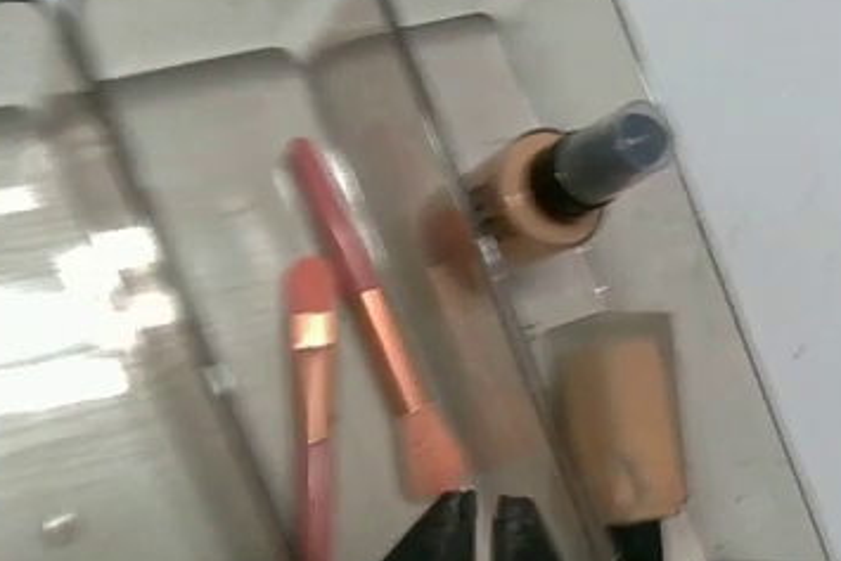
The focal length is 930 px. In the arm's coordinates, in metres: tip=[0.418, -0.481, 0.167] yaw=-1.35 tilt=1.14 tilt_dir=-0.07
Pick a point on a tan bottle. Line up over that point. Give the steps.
Tan bottle: at (543, 192)
Spot straight below the gripper: (242, 538)
Error right in the picture ≈ 0.061 m
Error up in the picture ≈ 0.096 m
Picture right, in the arm's axes = (cos(yaw), sin(yaw)) = (cos(-1.35), sin(-1.35)) = (0.219, -0.976)
Picture up, in the arm's axes = (-sin(yaw), cos(yaw)) = (0.976, 0.219)
Move = error right × picture right + error up × picture up = 0.061 × (0.219, -0.976) + 0.096 × (0.976, 0.219) = (0.107, -0.039) m
New position = tip + move = (0.418, -0.481) + (0.107, -0.039) = (0.525, -0.520) m
Distance to move = √(0.107² + (-0.039)²) = 0.114 m
Lined up before the move (within 0.02 m)? 0.114 ≥ 0.02, so no
